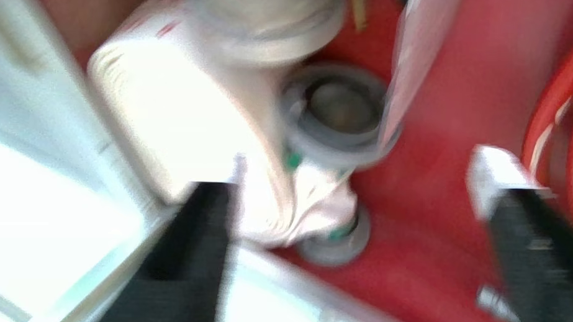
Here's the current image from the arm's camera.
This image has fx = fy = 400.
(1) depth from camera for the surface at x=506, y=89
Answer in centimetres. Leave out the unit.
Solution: 31.8
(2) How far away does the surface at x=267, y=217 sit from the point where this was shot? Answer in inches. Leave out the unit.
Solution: 16.7
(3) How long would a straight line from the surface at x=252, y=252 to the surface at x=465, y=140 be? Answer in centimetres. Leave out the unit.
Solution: 27.8
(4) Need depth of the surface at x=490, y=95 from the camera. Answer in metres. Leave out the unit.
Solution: 0.331
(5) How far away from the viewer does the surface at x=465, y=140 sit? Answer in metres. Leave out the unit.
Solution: 0.380
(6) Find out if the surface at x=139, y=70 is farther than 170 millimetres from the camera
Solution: Yes
